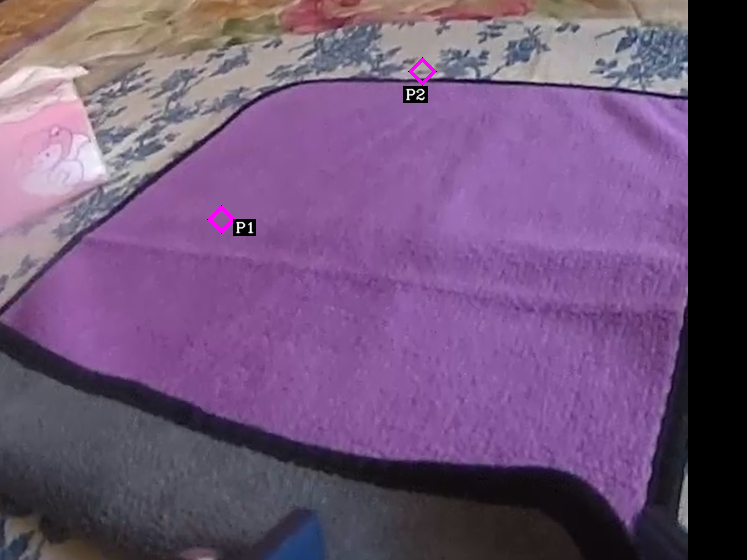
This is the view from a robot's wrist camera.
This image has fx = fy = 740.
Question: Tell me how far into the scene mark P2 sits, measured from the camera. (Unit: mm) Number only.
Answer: 451

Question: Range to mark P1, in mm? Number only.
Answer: 332

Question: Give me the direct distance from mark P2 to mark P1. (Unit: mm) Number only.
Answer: 187

